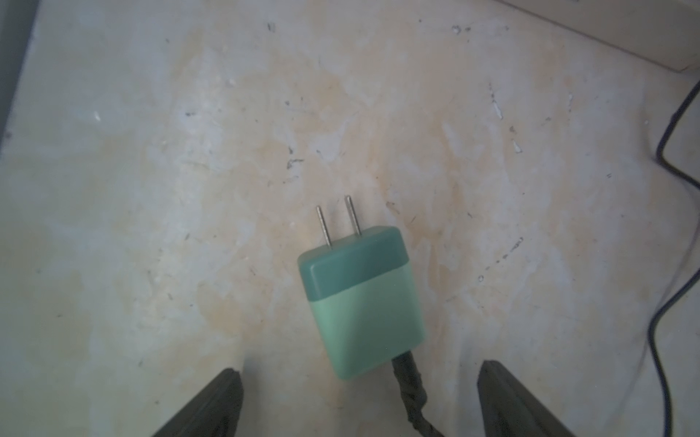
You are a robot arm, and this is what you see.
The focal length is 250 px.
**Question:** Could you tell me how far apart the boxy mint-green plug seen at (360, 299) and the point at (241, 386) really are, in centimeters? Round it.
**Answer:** About 6 cm, straight-line.

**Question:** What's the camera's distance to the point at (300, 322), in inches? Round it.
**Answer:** 4 in.

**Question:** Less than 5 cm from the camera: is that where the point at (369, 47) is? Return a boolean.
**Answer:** false

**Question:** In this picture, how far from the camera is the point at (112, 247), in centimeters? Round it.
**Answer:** The point at (112, 247) sits about 9 cm away.

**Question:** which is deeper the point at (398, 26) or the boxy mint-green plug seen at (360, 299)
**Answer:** The more distant is the point at (398, 26).

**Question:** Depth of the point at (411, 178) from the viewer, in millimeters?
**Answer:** Its depth is about 120 mm.

